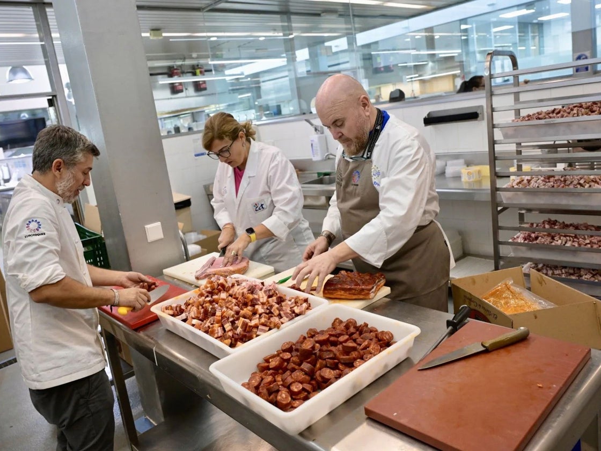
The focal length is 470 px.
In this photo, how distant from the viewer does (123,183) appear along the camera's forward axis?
279 centimetres

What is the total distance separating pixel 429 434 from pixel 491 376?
27 cm

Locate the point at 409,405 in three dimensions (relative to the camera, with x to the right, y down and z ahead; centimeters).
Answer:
(28, 46, 121)

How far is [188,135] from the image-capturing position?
634 centimetres

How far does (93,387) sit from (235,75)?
5354 millimetres

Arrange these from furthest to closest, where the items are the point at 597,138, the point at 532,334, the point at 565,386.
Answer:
1. the point at 597,138
2. the point at 532,334
3. the point at 565,386

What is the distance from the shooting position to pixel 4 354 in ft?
15.9

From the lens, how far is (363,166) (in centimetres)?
225

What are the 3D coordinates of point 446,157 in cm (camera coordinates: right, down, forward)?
(133, -62, 429)

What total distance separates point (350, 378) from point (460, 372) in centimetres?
30

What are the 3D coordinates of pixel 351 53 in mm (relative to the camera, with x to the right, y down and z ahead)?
(583, -1976, 5422)

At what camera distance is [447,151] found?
434 cm

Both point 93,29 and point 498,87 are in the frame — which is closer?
point 93,29

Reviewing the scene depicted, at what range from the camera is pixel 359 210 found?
234 centimetres

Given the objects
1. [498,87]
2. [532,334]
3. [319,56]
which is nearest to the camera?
[532,334]

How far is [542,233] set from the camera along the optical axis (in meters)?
3.03

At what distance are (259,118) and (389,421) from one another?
19.0 ft

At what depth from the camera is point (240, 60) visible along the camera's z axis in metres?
6.55

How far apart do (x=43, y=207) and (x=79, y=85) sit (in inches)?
48.0

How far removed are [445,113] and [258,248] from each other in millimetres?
2178

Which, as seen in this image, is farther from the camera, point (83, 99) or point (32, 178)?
point (83, 99)

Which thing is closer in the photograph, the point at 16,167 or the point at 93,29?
the point at 93,29

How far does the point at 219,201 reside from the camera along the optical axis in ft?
11.1
